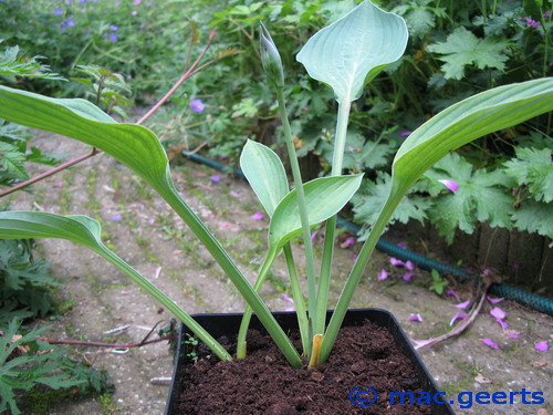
Seen from the camera, the blue-green leaf at (264, 174) lies at a depth of 412mm.
Relative to the camera, the glossy leaf at (316, 205) sits at a depth of 386mm.
By my estimate, the point at (367, 148) is 597mm from the camera.
Comparing the point at (475, 354) and the point at (384, 292), the smaller distance from the camera belongs to the point at (475, 354).
The z-distance from the camera to the point at (515, 329) is 507mm.
